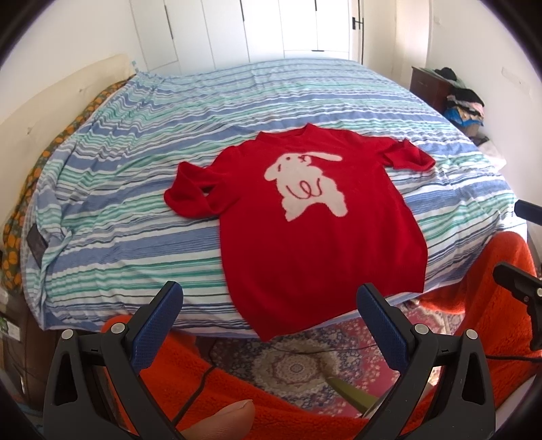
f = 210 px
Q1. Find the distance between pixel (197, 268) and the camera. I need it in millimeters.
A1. 319 mm.

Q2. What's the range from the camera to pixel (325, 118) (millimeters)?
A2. 576 mm.

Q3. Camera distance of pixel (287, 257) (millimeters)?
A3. 312 mm.

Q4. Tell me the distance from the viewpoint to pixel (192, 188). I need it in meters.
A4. 0.403 m.

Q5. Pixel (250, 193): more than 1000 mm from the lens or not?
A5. No.

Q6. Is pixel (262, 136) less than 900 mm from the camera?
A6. Yes.

